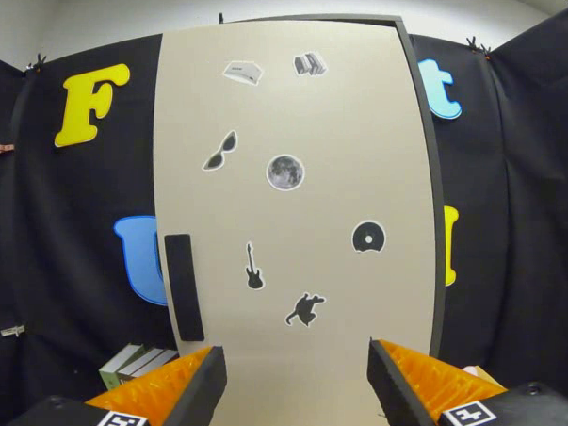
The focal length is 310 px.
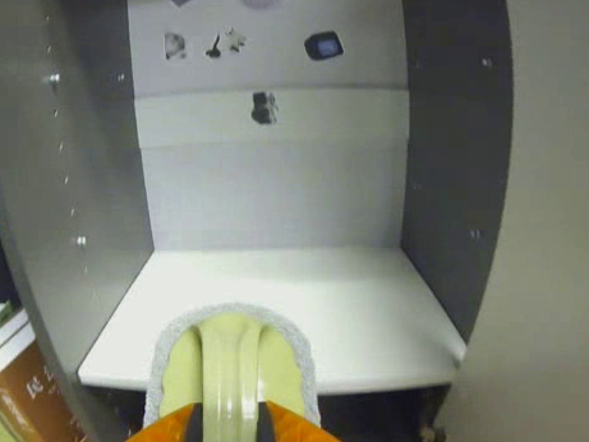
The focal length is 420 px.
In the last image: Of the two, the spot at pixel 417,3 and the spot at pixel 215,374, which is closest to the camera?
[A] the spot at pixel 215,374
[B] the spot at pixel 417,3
A
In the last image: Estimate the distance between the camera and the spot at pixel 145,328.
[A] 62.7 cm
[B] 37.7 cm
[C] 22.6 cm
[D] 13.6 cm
B
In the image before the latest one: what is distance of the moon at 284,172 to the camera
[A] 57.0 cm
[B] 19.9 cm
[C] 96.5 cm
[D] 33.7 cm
D
